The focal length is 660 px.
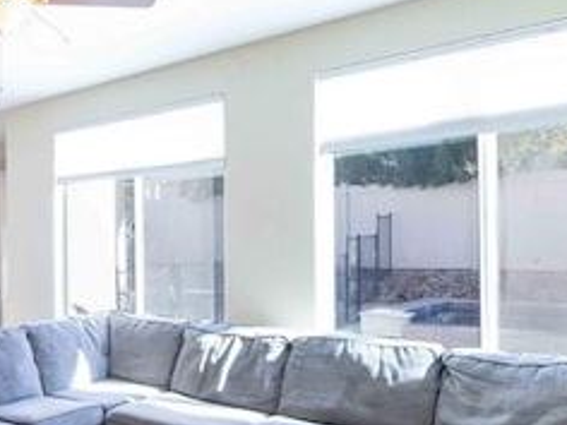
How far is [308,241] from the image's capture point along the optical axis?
4.11 m

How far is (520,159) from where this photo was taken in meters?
3.69

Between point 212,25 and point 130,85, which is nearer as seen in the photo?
point 212,25

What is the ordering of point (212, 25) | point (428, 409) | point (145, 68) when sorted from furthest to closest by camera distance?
point (145, 68), point (212, 25), point (428, 409)

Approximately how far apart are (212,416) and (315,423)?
506mm

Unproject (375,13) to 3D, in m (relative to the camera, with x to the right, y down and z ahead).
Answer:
(0.44, -1.08, 3.97)

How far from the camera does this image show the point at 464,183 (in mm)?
3814

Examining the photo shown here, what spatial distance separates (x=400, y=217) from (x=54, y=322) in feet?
7.04

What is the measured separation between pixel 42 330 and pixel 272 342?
1401mm

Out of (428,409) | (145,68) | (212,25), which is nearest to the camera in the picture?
(428,409)

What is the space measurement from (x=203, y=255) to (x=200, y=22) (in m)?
1.66

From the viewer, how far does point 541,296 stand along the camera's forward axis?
12.0ft

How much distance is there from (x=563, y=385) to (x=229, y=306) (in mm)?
1991

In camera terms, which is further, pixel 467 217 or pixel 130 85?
pixel 130 85

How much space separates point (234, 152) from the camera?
4.39 meters

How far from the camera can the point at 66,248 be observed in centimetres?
535

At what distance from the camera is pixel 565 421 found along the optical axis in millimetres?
2954

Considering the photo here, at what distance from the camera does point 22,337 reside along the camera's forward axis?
3.66 metres

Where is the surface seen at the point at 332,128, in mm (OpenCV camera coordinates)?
(232, -480, 4139)

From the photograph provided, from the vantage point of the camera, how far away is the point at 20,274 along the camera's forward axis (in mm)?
5495

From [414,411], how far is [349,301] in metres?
0.98

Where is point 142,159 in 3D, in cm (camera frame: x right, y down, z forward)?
(-108, -40, 495)

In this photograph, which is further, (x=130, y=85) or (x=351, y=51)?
(x=130, y=85)
